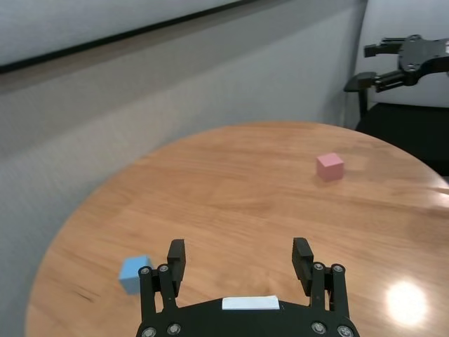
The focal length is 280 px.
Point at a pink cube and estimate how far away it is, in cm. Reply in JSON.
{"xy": [330, 164], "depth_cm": 41.3}
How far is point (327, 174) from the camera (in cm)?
41.9
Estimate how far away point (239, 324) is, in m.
0.097
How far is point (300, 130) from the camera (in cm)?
57.9
